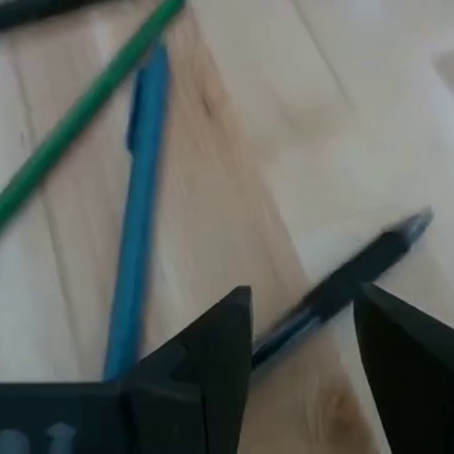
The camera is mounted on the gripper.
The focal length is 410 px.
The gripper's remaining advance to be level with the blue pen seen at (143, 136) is 6.4 cm.
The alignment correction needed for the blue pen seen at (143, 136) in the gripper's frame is 5.7 cm left and 3.6 cm up.
